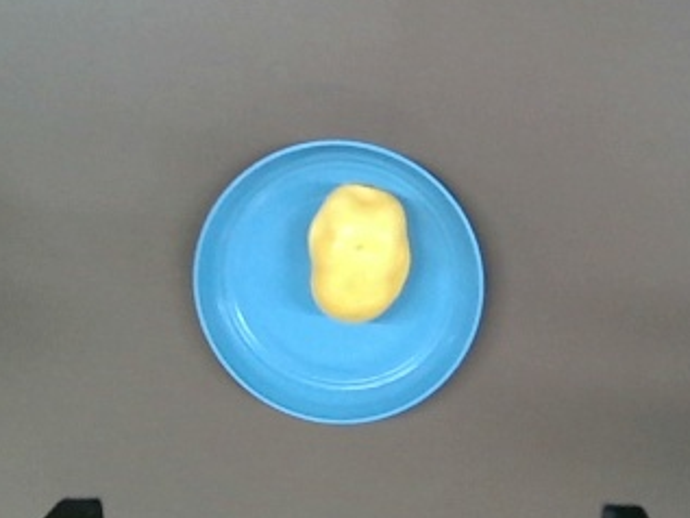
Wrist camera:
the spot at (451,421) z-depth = 61.6 centimetres
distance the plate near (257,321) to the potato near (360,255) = 10.8 centimetres
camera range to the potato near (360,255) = 54.1 centimetres
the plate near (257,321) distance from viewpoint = 60.8 centimetres
